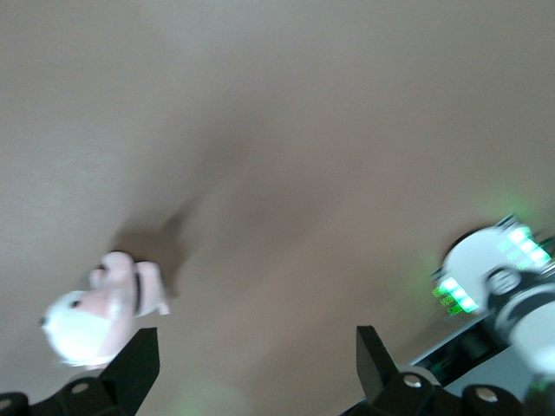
Operator: How far should the hand move laterally to line up with the small pale pink-and-white puppy plush?
Robot: Around 247 mm left.
Operator: How far must the jaws travel forward to reach the level of the small pale pink-and-white puppy plush?
Robot: I'd say 277 mm.
